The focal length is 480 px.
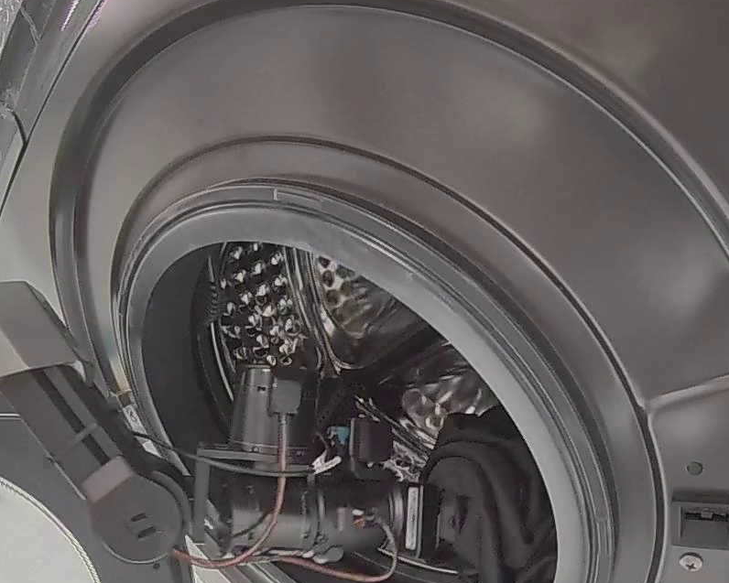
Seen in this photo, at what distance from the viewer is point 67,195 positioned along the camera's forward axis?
0.26 meters

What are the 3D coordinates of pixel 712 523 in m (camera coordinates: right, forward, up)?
(0.117, 0.123, -0.066)

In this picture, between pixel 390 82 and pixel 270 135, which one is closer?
pixel 390 82

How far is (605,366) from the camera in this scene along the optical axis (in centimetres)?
13.5

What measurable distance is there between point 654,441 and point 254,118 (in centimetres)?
17.2

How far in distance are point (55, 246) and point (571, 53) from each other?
310 mm

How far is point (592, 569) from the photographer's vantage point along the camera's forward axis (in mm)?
155

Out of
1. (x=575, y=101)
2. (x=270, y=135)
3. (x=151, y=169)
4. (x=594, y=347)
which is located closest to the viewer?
(x=575, y=101)

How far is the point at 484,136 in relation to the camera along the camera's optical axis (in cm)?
13.0

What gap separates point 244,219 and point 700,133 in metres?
0.15

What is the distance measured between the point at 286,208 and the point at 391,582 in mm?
308

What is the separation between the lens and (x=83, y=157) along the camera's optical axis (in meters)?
0.23

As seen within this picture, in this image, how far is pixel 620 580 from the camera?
0.15m

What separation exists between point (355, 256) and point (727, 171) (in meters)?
0.11

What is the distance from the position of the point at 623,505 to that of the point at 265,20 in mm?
198

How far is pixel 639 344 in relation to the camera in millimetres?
127

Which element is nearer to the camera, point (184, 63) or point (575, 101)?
point (575, 101)

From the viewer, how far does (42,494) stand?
307 mm

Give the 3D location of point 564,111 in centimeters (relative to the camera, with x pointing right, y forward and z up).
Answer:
(4.8, 11.5, 4.6)

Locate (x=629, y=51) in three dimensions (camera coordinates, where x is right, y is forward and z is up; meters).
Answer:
(0.058, 0.100, 0.057)

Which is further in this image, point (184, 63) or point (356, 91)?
point (184, 63)

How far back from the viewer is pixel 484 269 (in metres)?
0.15

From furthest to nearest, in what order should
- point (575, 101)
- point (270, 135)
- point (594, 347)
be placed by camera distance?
point (270, 135) → point (594, 347) → point (575, 101)
